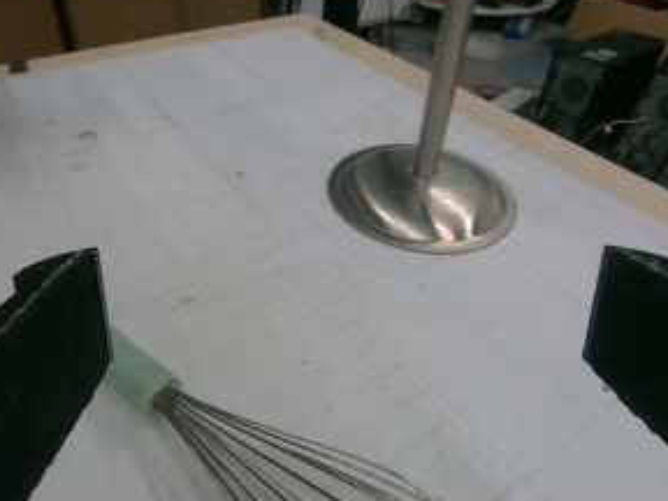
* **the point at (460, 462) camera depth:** 9.5 in.
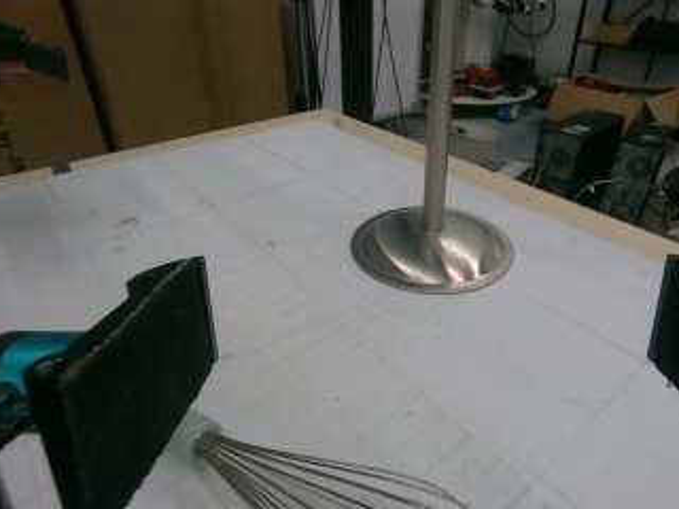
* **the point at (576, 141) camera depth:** 59.8 in.
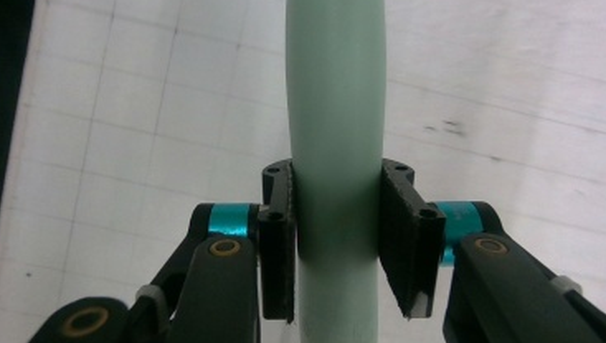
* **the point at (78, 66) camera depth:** 5.2 in.
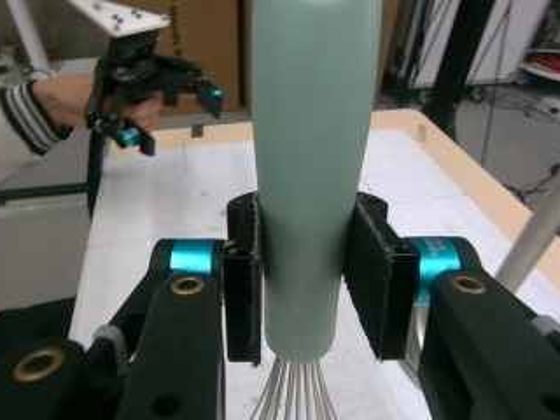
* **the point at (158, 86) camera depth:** 16.4 in.
